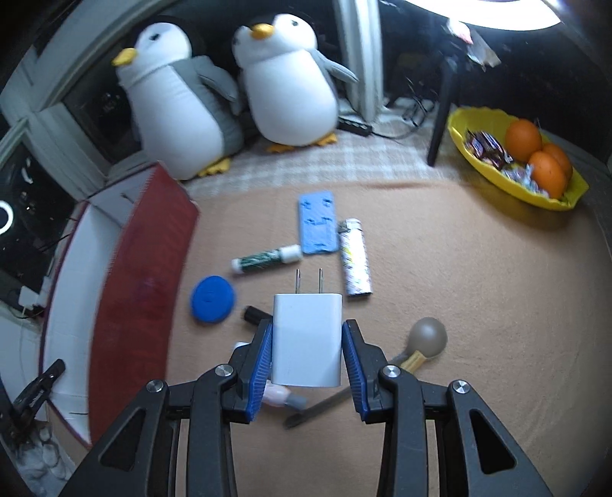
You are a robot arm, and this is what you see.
[request] From the camera's view, would pushing the blue cap at (212, 299) on its right side make it slide toward the patterned lighter?
1: no
2: yes
[reply] 1
[request] A curtain drawn sideways across the camera's view hides the blue cap at (212, 299) sooner than the patterned lighter. Was it drawn from the left or right?
1: right
2: left
[reply] 2
[request] Suppose a person claims the white plug charger is closer to the lens than the patterned lighter. Is that person right or wrong?
1: right
2: wrong
[reply] 1
[request] Suppose a depth sensor's output is colored so far things are bright and near things are dark. Which of the patterned lighter or the white plug charger shows up darker?
1: the patterned lighter
2: the white plug charger
[reply] 2
